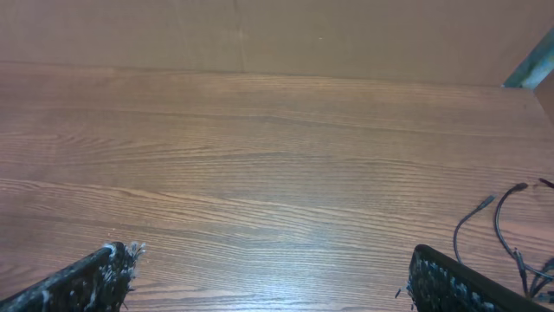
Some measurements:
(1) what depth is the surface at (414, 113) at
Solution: Looks like 67cm.
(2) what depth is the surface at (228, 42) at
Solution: Looks like 70cm.
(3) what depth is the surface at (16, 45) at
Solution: Looks like 78cm.
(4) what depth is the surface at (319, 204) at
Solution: Looks like 54cm.
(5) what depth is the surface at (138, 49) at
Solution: Looks like 75cm.
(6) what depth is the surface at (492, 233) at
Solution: Looks like 49cm.
